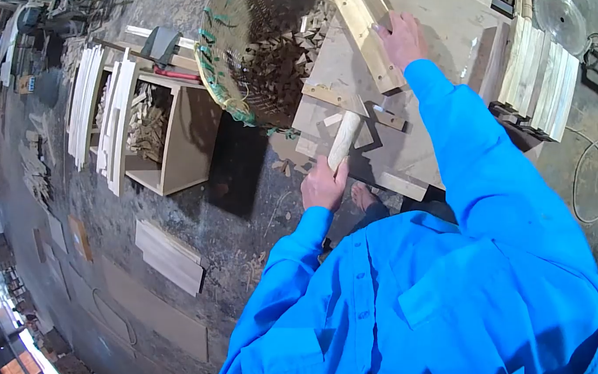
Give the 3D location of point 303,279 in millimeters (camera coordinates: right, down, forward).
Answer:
(6, 162, 454)

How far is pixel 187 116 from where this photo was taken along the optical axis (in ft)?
3.908

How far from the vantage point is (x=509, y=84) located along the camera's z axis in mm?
406

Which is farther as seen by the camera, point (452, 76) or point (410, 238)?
point (452, 76)

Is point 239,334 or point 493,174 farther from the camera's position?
point 239,334

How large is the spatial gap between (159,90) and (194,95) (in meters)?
0.516

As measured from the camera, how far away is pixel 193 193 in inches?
69.97

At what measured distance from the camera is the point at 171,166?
1199 millimetres

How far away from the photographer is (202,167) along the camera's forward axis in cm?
146.8

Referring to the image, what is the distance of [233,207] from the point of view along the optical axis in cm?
169.9

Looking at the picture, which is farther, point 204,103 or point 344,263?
point 204,103

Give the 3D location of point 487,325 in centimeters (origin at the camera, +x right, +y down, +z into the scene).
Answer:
(15.1, 12.1, 16.3)

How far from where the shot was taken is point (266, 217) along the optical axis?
5.475ft

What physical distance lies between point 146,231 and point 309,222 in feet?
6.575

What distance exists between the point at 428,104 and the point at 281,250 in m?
0.374

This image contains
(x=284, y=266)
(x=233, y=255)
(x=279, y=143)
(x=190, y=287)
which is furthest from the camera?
(x=190, y=287)

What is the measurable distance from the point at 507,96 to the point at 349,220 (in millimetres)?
1145

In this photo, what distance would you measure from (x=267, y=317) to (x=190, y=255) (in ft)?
5.778

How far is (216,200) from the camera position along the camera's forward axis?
1.730m

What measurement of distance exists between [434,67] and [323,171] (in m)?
0.318

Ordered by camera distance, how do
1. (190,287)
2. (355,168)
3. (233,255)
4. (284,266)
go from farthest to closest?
(190,287), (233,255), (355,168), (284,266)

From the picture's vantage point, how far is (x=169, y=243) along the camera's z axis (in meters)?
1.955

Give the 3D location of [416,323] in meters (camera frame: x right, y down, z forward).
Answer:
(0.106, 0.132, 0.216)
